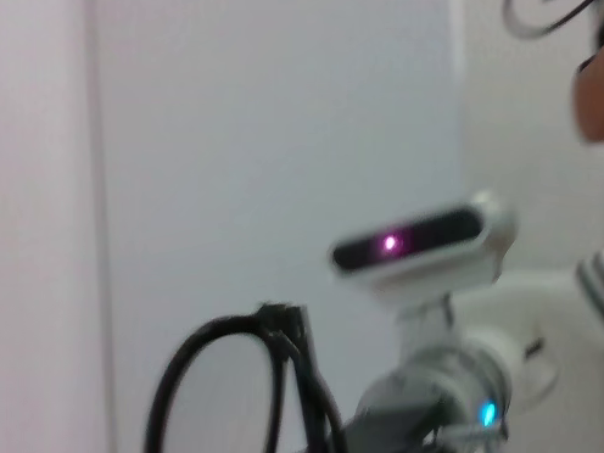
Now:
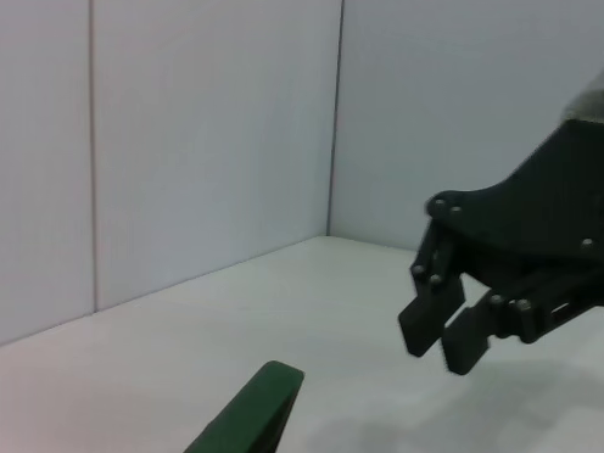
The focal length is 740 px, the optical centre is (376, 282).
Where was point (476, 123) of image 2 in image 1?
[261, 411]
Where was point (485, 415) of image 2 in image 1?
out of view
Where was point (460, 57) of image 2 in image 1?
[235, 348]
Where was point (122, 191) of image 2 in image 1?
out of view
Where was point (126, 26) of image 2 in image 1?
out of view
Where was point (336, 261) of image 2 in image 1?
out of view
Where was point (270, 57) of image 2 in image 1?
[19, 388]
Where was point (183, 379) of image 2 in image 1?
out of view
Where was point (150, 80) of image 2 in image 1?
out of view
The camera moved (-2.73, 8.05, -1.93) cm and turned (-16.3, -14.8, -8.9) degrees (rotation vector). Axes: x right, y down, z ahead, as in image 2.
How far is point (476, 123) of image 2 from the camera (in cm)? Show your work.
Same point in image 1: (261, 411)
Lens distortion: small
Without the rotation = (261, 411) rotated by (16.3, 14.8, 8.9) degrees = (452, 194)
Disparity in y = 194 − 123 = 71 px
Pixels from centre = 194 − 282 = -88 px
Depth = (focal length × move down − pixels from centre × move ahead) ÷ disparity = (740 × 8.05 − (-88) × (-1.93)) ÷ 71 = (5957 − 169.84) ÷ 71 = 5787.16 ÷ 71 = 81.5 cm
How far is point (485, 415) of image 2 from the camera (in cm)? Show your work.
Same point in image 1: out of view, so can't triangulate
Estimated depth ≈ 46.2 cm
